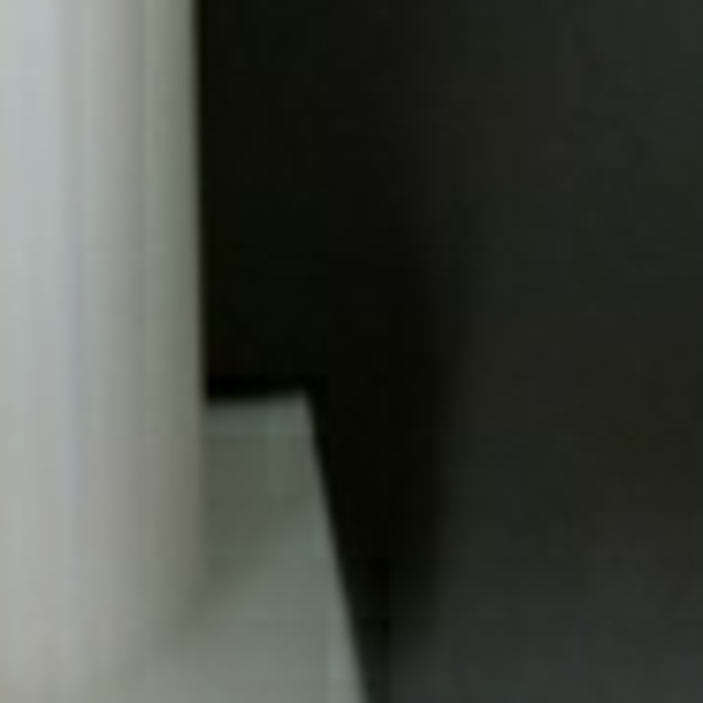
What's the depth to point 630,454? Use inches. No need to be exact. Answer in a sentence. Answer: Point 630,454 is at a depth of 4in.
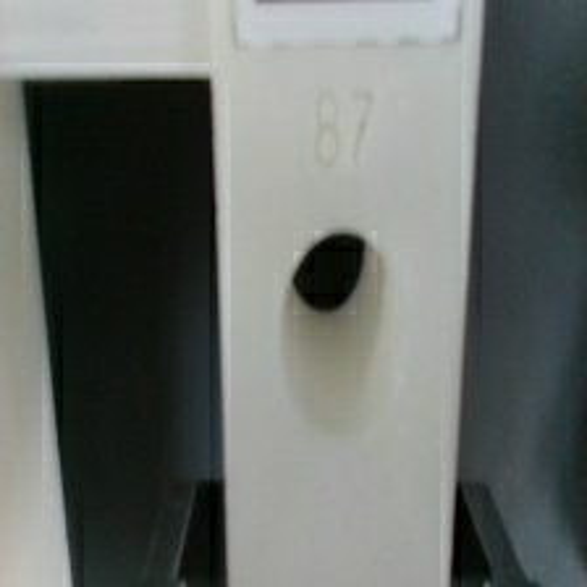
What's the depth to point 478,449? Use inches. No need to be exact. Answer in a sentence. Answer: Point 478,449 is at a depth of 4in.
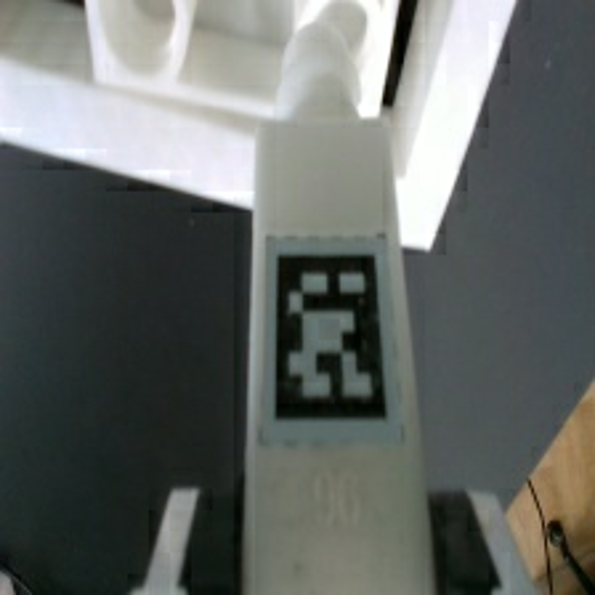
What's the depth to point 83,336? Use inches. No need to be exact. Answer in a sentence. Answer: Point 83,336 is at a depth of 9in.
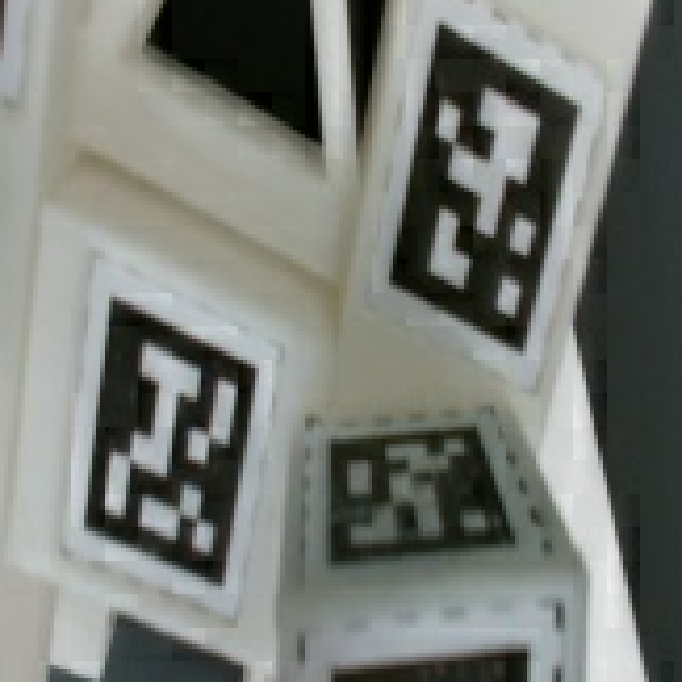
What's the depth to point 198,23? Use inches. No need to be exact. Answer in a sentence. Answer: Point 198,23 is at a depth of 7in.
